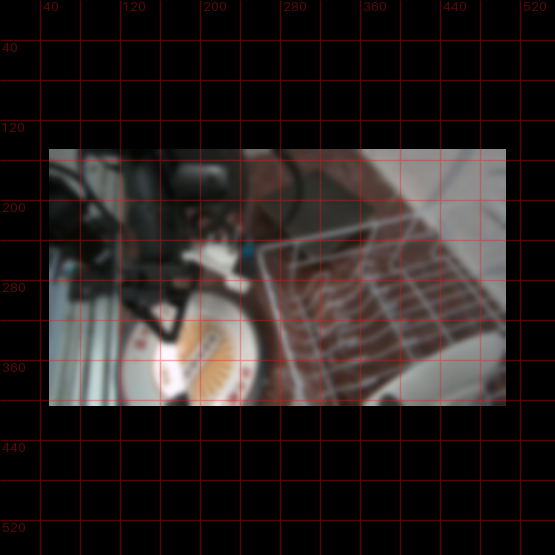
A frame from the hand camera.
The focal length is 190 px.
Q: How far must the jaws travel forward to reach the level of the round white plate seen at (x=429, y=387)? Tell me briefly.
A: Around 46 mm to go.
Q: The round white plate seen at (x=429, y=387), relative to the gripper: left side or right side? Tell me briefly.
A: Easy: right.
